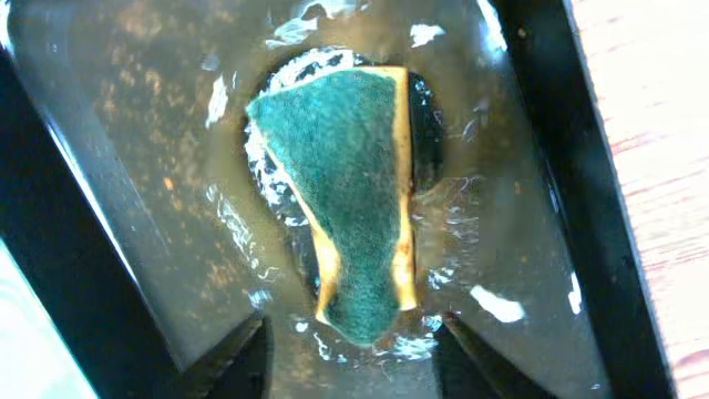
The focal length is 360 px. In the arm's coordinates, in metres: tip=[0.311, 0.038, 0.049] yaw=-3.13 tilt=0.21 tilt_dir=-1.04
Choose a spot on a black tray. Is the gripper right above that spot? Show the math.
Black tray: pixel (55, 237)
Going straight down, the gripper lands at: (359, 283)
Gap right in the picture ≈ -0.118 m
Gap up in the picture ≈ 0.008 m
Picture right, in the arm's axes = (cos(yaw), sin(yaw)) = (cos(-3.13), sin(-3.13)) = (-1.000, -0.012)
Picture up, in the arm's axes = (-sin(yaw), cos(yaw)) = (0.012, -1.000)
Move = gap right × picture right + gap up × picture up = -0.118 × (-1.000, -0.012) + 0.008 × (0.012, -1.000) = (0.118, -0.007) m
Goal = tip + move = (0.311, 0.038) + (0.118, -0.007) = (0.429, 0.031) m
Distance to move = √(0.118² + (-0.007)²) = 0.118 m
Lined up (within 0.02 m)? 0.118 ≥ 0.02, so no
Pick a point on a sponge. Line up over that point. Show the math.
Sponge: pixel (330, 122)
Going straight down, the gripper lands at: (359, 283)
Gap right in the picture ≈ -0.009 m
Gap up in the picture ≈ 0.053 m
Picture right, in the arm's axes = (cos(yaw), sin(yaw)) = (cos(-3.13), sin(-3.13)) = (-1.000, -0.012)
Picture up, in the arm's axes = (-sin(yaw), cos(yaw)) = (0.012, -1.000)
Move = gap right × picture right + gap up × picture up = -0.009 × (-1.000, -0.012) + 0.053 × (0.012, -1.000) = (0.010, -0.053) m
Goal = tip + move = (0.311, 0.038) + (0.010, -0.053) = (0.321, -0.015) m
Distance to move = √(0.010² + (-0.053)²) = 0.054 m
Lined up already (within 0.02 m)? 0.054 ≥ 0.02, so no
